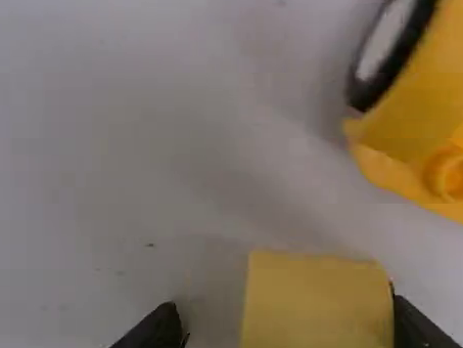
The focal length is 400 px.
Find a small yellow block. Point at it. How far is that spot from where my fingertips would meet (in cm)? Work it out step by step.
Where the fingertips would meet: at (282, 319), depth ≈ 9.5 cm
Small yellow block: at (315, 325), depth ≈ 7.8 cm
Ahead = object depth − fingertip depth = 7.8 − 9.5 = -1.7 cm
Right of the fingertips ≈ 0.6 cm
Down from the fingertips ≈ -0.5 cm
Distance = √(ahead² + right² + down²) = √((-1.7)² + 0.6² + (-0.5)²) = 1.9 cm
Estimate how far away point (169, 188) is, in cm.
8.9
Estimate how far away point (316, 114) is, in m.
0.09
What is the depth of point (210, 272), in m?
0.10
